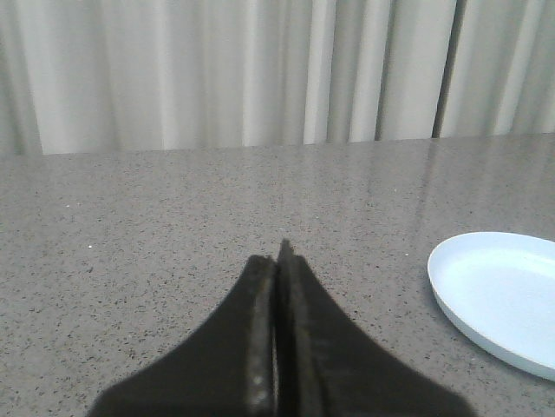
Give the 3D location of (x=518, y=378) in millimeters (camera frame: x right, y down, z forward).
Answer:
(168, 132, 300)

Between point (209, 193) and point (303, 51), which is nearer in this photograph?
point (209, 193)

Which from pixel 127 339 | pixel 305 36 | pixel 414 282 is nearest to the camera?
pixel 127 339

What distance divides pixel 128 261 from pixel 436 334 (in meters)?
0.284

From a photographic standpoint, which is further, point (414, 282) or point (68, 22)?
point (68, 22)

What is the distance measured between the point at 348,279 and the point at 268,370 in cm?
34.1

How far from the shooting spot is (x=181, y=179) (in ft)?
1.955

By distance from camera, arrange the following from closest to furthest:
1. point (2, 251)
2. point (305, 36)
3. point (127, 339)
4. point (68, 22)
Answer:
point (127, 339), point (2, 251), point (68, 22), point (305, 36)

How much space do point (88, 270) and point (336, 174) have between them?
0.361 metres

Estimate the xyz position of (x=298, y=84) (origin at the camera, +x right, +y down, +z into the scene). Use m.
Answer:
(0.034, -0.175, 0.715)

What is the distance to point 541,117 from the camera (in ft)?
2.777

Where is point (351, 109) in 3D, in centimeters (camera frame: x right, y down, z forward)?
(13.0, -14.1, 75.6)

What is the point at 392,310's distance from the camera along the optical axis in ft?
1.182

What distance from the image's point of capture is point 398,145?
2.469ft

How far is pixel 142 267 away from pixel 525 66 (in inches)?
29.41

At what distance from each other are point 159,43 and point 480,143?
57.0cm

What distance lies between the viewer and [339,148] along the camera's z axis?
2.404 feet

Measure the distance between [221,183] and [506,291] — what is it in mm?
362

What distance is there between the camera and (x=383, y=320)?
34.9cm

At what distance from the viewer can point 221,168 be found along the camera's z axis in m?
0.636

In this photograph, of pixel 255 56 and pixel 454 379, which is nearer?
pixel 454 379

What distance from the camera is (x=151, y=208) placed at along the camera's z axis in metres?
0.517

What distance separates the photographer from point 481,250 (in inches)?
17.04
